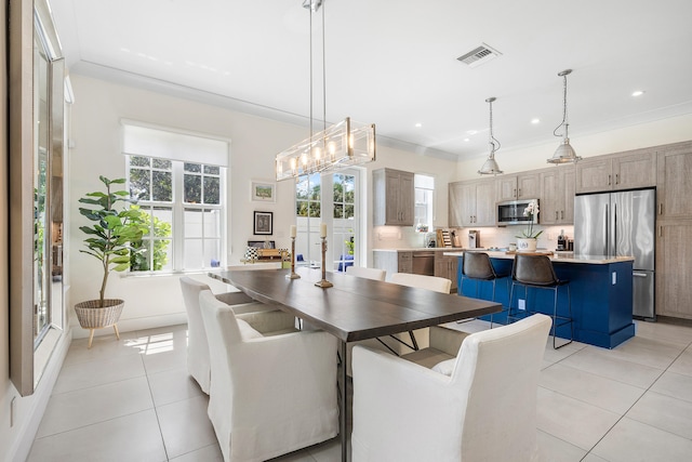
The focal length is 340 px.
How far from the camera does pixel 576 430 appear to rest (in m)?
1.99

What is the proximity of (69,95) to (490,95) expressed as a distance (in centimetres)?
478

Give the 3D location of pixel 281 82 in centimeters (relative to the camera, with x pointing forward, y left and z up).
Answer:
(404, 77, 177)

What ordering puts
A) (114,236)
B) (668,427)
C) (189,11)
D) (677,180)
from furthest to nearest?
(677,180) > (114,236) > (189,11) > (668,427)

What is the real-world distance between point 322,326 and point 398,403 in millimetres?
442

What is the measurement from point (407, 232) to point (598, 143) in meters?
3.52

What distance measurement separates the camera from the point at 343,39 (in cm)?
316

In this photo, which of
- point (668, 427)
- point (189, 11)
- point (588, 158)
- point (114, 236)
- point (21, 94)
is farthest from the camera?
point (588, 158)

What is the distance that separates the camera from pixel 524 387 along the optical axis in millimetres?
1339

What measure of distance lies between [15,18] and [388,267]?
17.6ft

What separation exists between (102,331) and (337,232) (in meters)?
3.61

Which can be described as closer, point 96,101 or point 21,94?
point 21,94

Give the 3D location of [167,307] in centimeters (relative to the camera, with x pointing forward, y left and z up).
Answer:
(418, 221, -95)

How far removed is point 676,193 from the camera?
4453 millimetres

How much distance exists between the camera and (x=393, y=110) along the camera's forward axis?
16.4 feet

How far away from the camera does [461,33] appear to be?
10.1 feet

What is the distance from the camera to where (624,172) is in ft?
16.1

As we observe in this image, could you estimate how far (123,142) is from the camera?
392 cm

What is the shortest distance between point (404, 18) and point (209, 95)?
2711 mm

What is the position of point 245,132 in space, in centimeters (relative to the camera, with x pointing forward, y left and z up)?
(478, 141, 139)

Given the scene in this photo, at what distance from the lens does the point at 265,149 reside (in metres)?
4.95

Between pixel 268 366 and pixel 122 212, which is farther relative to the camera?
pixel 122 212

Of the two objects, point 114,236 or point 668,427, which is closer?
point 668,427
